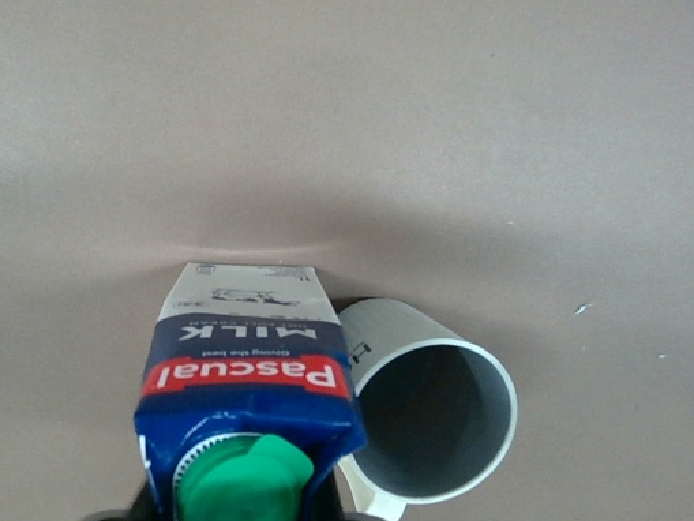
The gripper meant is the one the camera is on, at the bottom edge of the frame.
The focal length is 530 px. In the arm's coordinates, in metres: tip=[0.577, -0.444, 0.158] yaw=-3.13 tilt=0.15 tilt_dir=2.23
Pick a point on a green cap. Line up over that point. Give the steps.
Green cap: pixel (237, 494)
Going straight down, the gripper lands at: (241, 509)
Gap right in the picture ≈ -0.002 m
Gap up in the picture ≈ 0.028 m
Picture right, in the arm's axes = (cos(yaw), sin(yaw)) = (cos(-3.13), sin(-3.13)) = (-1.000, -0.012)
Picture up, in the arm's axes = (-sin(yaw), cos(yaw)) = (0.012, -1.000)
Move = gap right * picture right + gap up * picture up = -0.002 * (-1.000, -0.012) + 0.028 * (0.012, -1.000) = (0.002, -0.028) m
Goal = tip + move = (0.577, -0.444) + (0.002, -0.028) = (0.579, -0.472) m
Length of the move = sqrt(0.002^2 + (-0.028)^2) = 0.028 m
Already lined up (within 0.02 m)? 0.028 >= 0.02, so no
